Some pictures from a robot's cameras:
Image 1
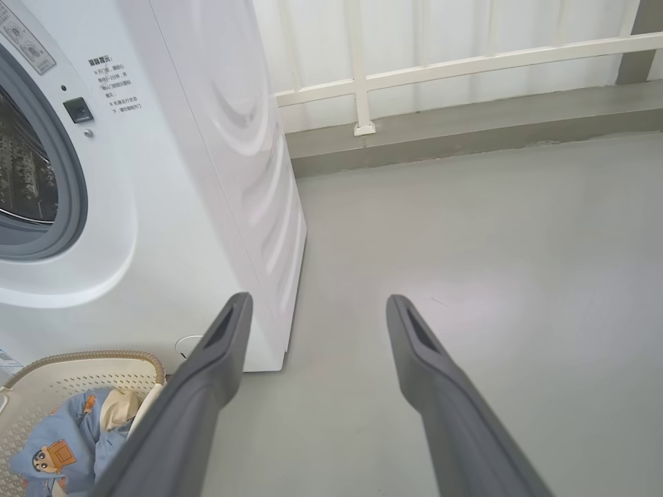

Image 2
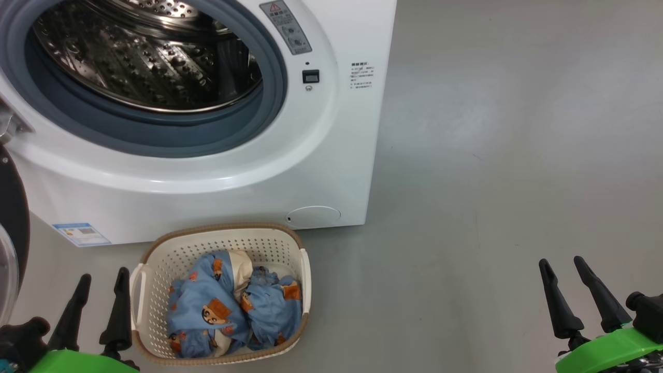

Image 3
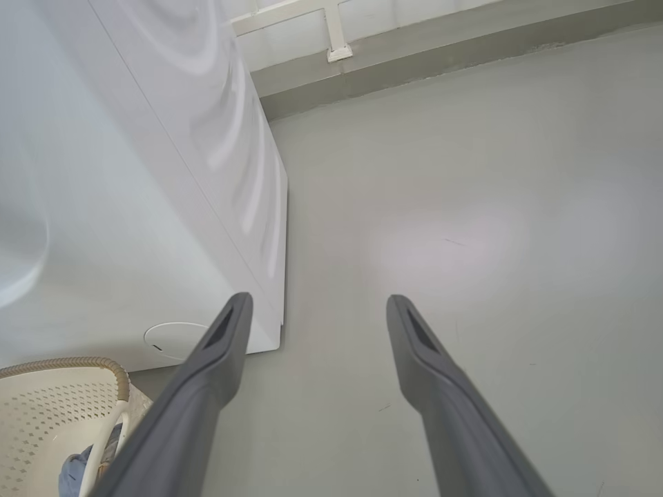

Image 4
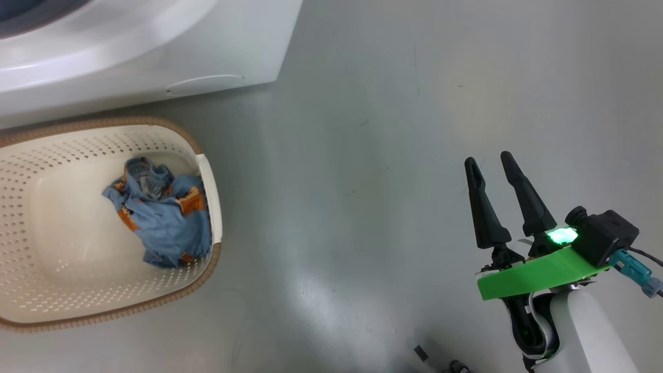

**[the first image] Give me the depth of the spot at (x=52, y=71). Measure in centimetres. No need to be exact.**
Approximately 29cm.

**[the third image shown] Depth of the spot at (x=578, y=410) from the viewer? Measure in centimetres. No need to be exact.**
Maybe 35cm.

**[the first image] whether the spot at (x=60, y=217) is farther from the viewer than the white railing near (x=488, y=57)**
no

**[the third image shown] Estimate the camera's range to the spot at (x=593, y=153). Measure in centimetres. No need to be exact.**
It's 59cm away.

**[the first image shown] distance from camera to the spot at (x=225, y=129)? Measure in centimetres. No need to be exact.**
Maybe 42cm.

